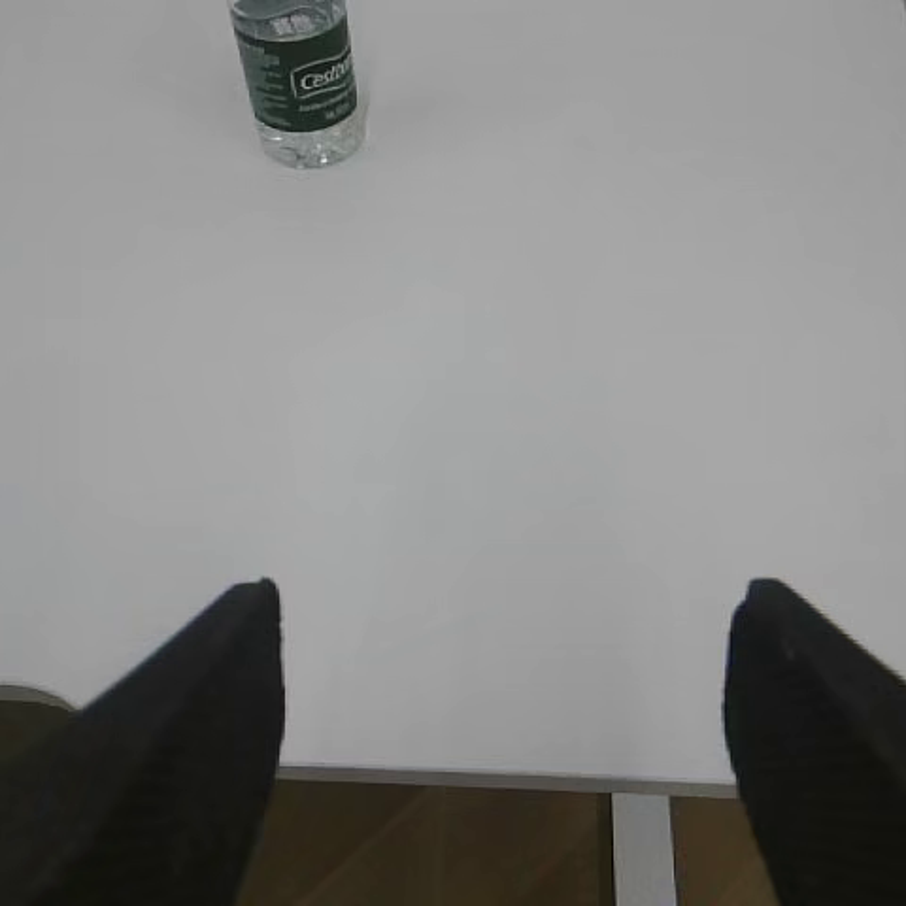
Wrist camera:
what's the side-to-side gap from the fingers to the bottle at x=299, y=82
(A) 98 mm left (B) 98 mm right

A

In this wrist-cam shot, should you move up or down to point straight at the bottle at x=299, y=82?
(A) up (B) down

A

What distance along the pointing axis separates the jaws from the bottle at x=299, y=82?
(A) 649 mm (B) 423 mm

B

